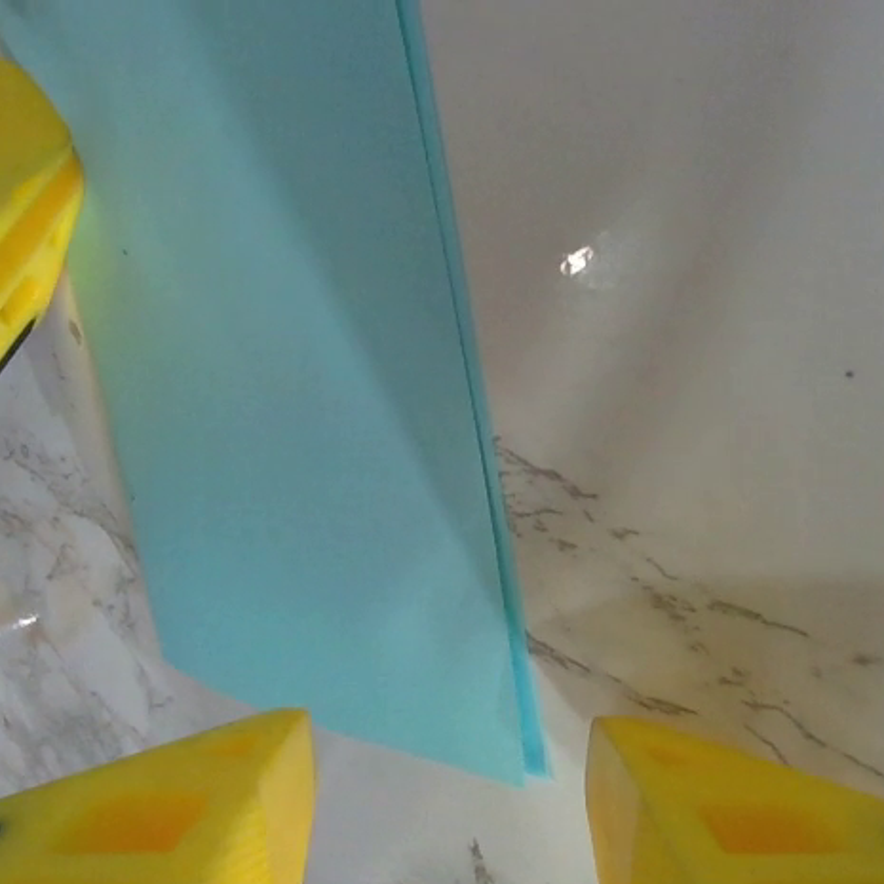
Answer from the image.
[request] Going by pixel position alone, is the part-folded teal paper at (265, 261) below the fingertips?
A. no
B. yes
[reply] A
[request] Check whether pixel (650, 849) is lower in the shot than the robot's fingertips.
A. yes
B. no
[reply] A
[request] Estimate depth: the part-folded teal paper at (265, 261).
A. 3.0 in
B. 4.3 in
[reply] B
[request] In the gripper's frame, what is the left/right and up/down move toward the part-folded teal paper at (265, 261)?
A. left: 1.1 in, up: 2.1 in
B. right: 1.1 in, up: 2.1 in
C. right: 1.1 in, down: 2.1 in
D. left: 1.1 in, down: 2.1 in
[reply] A
